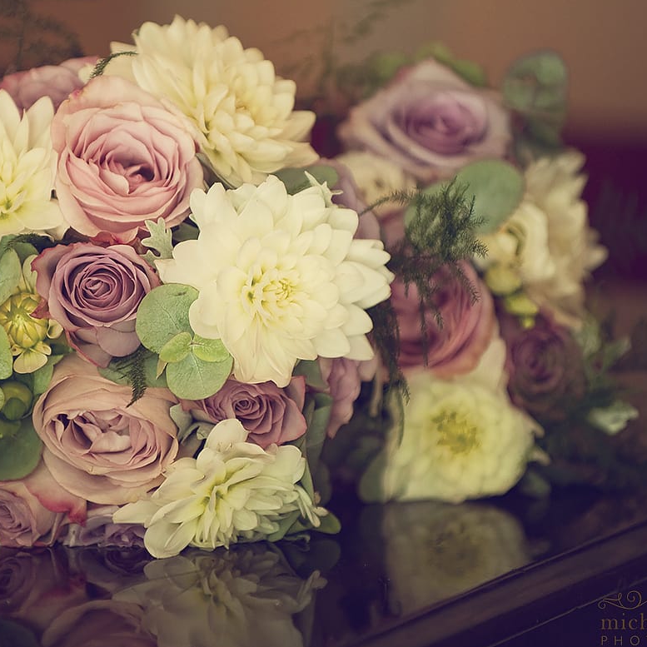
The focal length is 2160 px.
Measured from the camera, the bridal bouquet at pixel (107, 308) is eight hundred seventy-five millimetres away.
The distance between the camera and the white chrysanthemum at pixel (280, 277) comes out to eight hundred sixty-eight millimetres.
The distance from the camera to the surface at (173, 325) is eight hundred seventy-one millimetres.
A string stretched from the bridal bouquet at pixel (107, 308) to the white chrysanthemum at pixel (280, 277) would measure seventy-one millimetres.
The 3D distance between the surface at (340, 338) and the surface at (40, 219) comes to one hundred thirty-one millimetres.
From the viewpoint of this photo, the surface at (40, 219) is eight hundred eighty-two millimetres away.
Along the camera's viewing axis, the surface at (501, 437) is nine hundred seventy-six millimetres out.
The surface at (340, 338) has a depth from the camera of eight hundred seventy-five millimetres.
